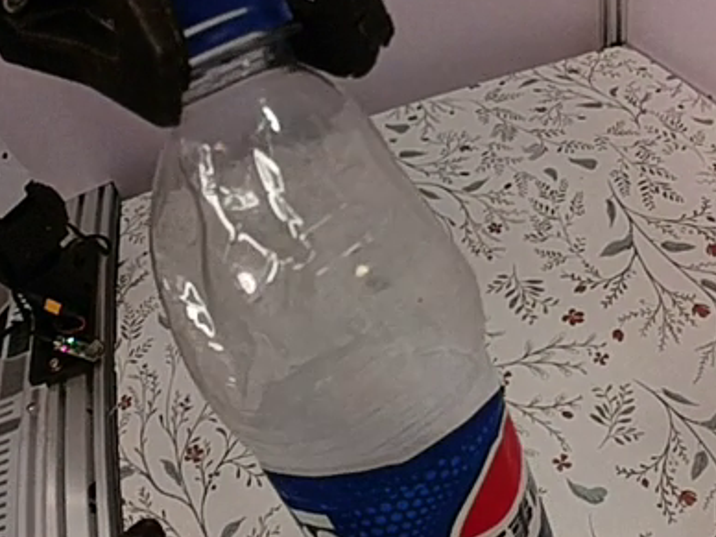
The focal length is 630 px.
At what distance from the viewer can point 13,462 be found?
1.579 feet

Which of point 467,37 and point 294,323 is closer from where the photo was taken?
point 294,323

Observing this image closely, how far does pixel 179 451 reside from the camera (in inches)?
18.19

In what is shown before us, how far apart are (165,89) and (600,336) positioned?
433 millimetres

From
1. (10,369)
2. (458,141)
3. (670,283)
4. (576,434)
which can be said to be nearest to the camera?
(576,434)

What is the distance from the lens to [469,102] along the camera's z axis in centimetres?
74.3

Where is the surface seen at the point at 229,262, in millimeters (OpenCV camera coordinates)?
(-21, -1, 101)

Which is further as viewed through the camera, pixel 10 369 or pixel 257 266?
pixel 10 369

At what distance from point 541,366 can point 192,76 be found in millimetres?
401

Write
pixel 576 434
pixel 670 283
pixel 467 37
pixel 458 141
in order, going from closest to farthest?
pixel 576 434, pixel 670 283, pixel 458 141, pixel 467 37

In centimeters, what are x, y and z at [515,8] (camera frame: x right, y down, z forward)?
(20.7, -35.0, 77.6)

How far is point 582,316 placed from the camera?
474mm

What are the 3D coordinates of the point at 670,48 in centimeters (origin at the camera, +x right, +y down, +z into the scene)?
(40.7, -28.8, 71.8)

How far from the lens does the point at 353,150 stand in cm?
10.5

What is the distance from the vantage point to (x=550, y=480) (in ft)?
1.26

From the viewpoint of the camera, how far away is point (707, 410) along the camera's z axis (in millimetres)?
386

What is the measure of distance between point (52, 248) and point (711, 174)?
2.113 ft

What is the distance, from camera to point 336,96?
10.7cm

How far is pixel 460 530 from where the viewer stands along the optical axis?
0.12 meters

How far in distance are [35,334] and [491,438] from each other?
22.00 inches

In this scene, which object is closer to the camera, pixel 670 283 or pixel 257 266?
pixel 257 266

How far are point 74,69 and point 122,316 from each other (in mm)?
517

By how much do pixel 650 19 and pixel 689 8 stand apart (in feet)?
0.28
